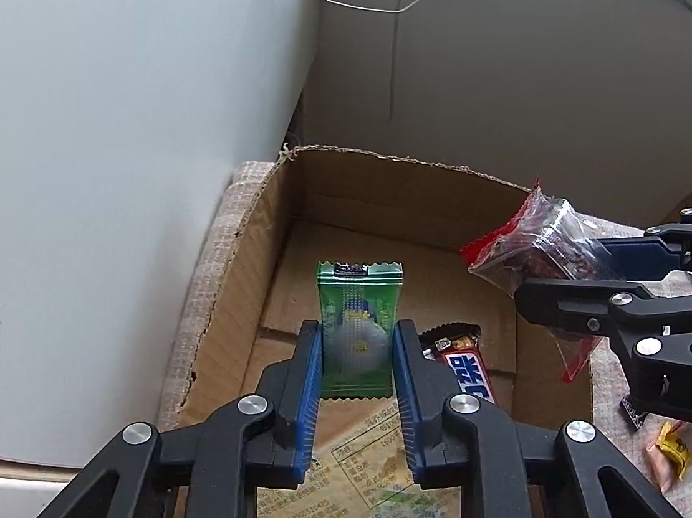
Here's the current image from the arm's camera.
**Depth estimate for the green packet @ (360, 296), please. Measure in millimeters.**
114 millimeters

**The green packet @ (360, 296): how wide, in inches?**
0.8 inches

